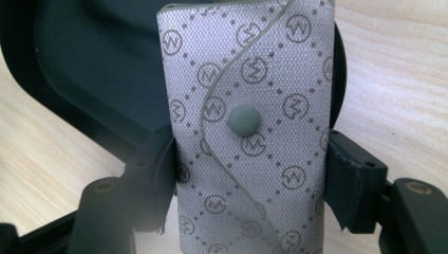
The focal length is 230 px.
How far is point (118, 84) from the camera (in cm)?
19.8
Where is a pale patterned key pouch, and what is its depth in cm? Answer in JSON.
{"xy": [247, 50], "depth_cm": 6.8}
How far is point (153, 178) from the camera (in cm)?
6.8
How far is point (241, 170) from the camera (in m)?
0.077
